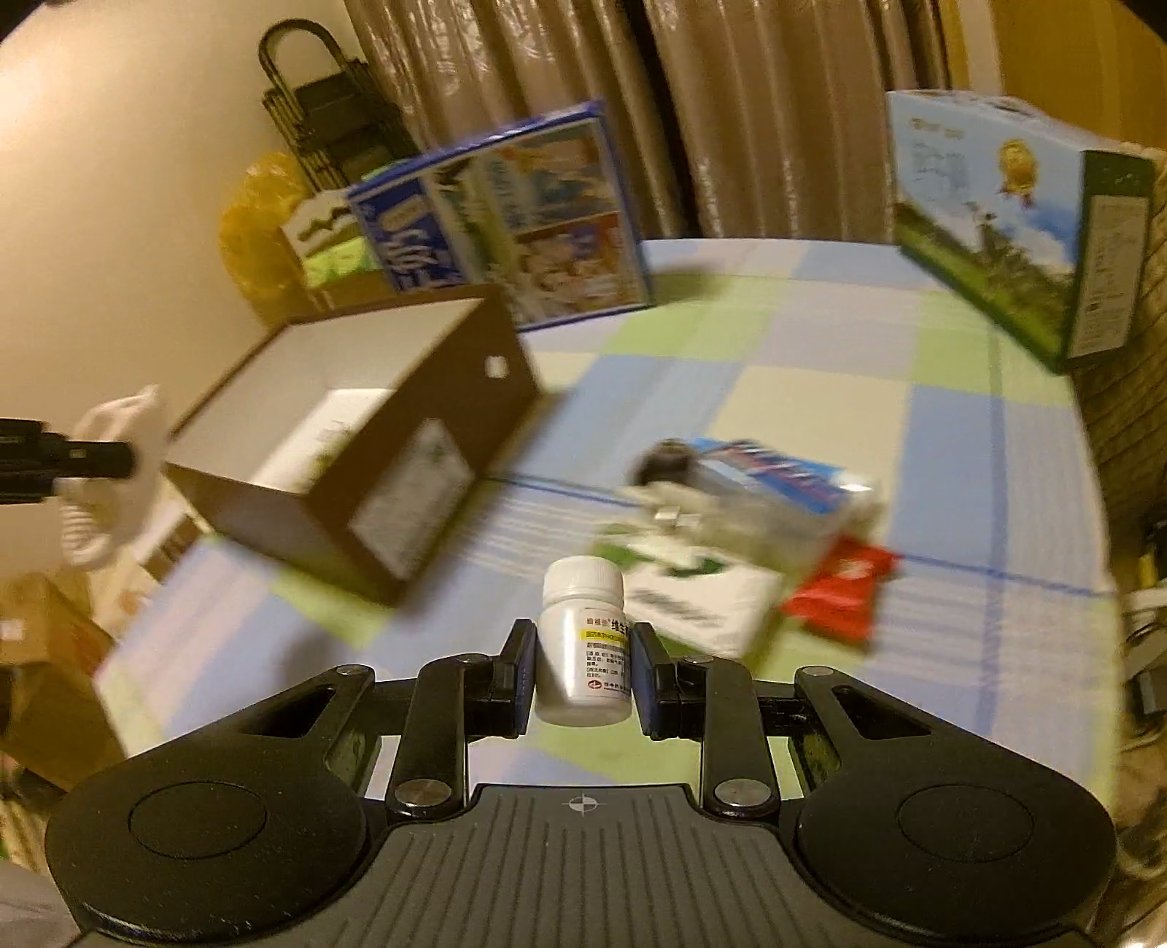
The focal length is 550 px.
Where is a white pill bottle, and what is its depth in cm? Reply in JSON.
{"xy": [583, 640], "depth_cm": 12.4}
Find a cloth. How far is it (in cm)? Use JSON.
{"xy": [146, 434], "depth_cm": 22.9}
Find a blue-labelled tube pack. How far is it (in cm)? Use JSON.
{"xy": [781, 472], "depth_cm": 28.2}
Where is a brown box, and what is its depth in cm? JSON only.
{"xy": [409, 467], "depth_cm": 36.3}
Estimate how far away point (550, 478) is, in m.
0.418
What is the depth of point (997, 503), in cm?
28.1
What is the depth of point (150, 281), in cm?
120.3
